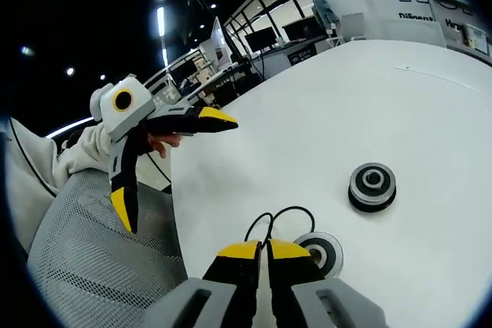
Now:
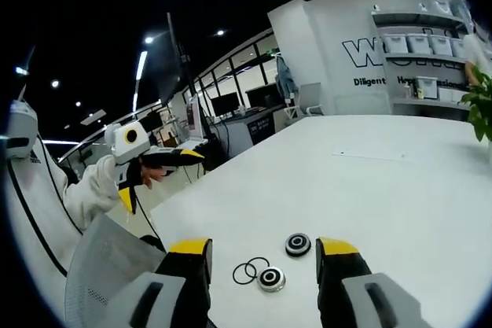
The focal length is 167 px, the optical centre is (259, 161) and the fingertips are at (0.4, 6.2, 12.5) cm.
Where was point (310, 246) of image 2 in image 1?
[396, 191]
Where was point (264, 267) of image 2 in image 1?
[305, 232]
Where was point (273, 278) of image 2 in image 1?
[320, 260]
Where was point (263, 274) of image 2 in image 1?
[304, 247]
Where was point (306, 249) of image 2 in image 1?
[391, 197]
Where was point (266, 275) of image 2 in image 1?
[309, 252]
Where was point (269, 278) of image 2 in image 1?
[315, 260]
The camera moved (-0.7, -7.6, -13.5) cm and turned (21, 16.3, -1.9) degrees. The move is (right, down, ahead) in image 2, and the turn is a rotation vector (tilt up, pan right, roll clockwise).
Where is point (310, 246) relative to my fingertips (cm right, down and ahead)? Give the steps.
In image 1: (396, 191)
Lens distortion: too large to triangulate
Depth by eye ≈ 24.7 cm
Right of the camera ≈ 8.7 cm
Down from the camera ≈ 14.4 cm
Offset = (right, down, depth) - fingertips = (8.7, 14.4, 24.7) - (0.4, 6.2, 12.5) = (8.3, 8.2, 12.2) cm
Between the fingers? no
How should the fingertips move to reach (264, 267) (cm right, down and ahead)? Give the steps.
In image 1: (305, 232)
Lens distortion: too large to triangulate
Depth by eye ≈ 24.0 cm
Right of the camera ≈ 0.8 cm
Down from the camera ≈ 17.9 cm
Offset = (right, down, depth) - fingertips = (0.8, 17.9, 24.0) - (0.4, 6.2, 12.5) = (0.4, 11.7, 11.5) cm
Between the fingers? no
